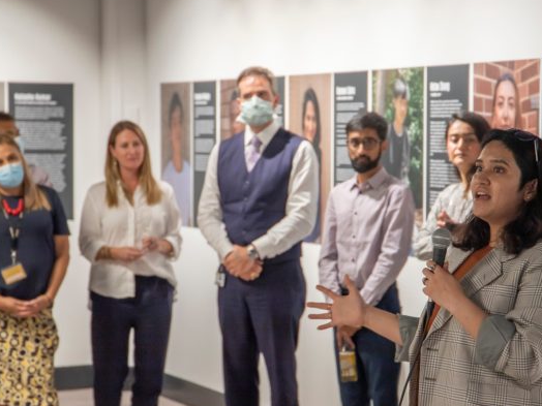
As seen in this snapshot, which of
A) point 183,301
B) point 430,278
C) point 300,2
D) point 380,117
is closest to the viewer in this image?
point 430,278

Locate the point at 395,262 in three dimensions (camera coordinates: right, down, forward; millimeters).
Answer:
(608, 293, 5497)

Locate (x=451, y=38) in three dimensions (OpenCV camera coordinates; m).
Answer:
(0.89, -0.81, 5.56)

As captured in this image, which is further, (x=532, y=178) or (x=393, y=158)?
(x=393, y=158)

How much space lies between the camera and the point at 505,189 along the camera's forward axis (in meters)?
3.11

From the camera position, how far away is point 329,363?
6528mm

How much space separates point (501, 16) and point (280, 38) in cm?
195

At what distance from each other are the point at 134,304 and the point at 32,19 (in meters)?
2.94

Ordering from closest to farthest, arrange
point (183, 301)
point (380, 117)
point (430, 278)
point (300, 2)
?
point (430, 278) → point (380, 117) → point (300, 2) → point (183, 301)

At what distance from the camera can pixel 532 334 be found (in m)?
2.96

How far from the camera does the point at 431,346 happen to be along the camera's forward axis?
323 cm

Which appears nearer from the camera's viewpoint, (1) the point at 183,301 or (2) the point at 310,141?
(2) the point at 310,141

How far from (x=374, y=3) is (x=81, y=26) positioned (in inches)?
121

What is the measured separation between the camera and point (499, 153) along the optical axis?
316cm

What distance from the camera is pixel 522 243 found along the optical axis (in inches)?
121

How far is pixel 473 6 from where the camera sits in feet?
17.8

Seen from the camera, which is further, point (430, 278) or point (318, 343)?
point (318, 343)

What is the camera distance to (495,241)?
10.5 feet

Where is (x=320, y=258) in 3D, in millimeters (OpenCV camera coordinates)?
(252, 287, 5786)

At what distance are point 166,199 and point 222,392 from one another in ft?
5.71

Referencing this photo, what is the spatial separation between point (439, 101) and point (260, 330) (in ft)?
4.93

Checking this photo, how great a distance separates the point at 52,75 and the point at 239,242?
2999mm

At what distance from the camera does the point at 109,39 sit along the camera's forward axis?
838cm
